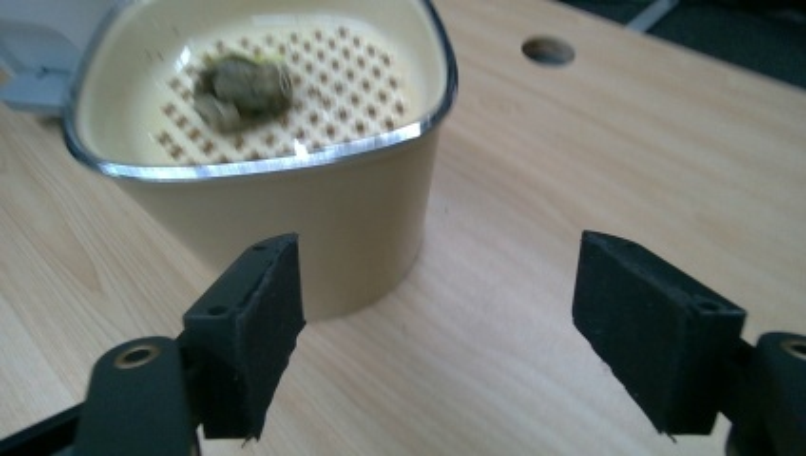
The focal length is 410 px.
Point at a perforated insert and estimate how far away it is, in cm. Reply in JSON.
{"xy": [350, 107], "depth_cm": 18.2}
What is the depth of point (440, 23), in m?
0.180
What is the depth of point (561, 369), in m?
0.221
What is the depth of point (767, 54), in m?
1.459
